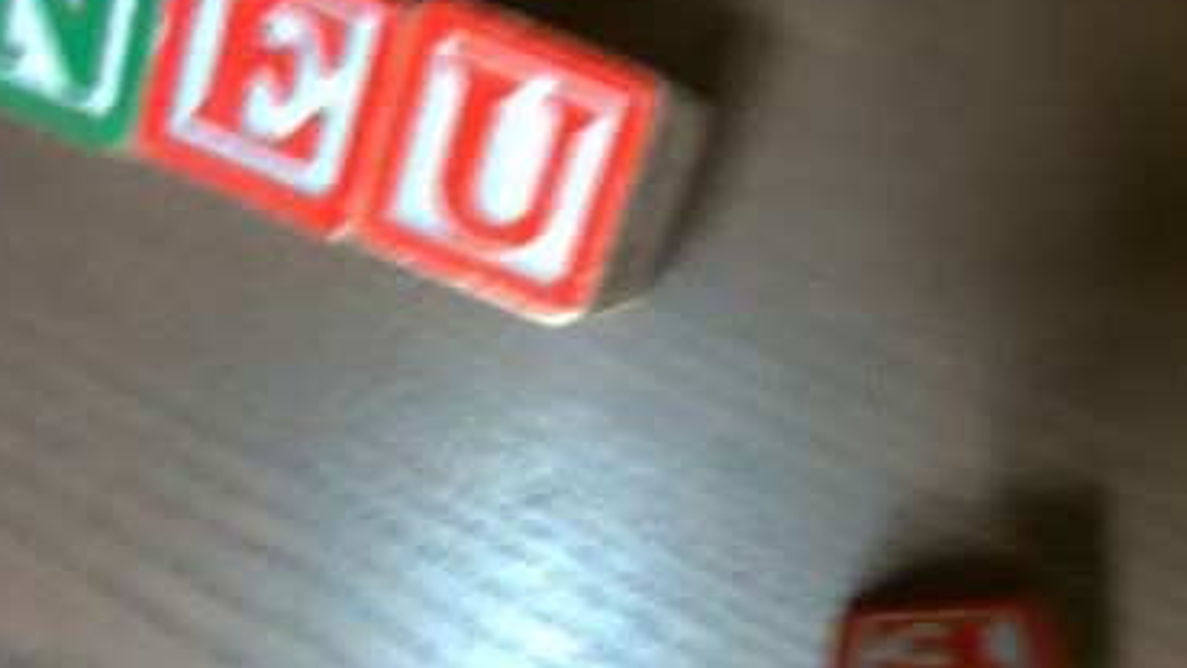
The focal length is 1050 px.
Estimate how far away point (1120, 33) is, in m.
0.14
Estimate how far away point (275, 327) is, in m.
0.16
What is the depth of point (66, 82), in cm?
12.7
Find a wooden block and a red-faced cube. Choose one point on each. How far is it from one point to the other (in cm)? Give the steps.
Wooden block: at (517, 208), depth ≈ 12.3 cm
Red-faced cube: at (275, 75), depth ≈ 12.3 cm
Gap in the image plane ≈ 3.3 cm
Depth gap = 12.3 - 12.3 = 0.0 cm
Total distance = √(gap in the image plane² + depth gap²) = √(3.3² + 0.0²) = 3.3 cm
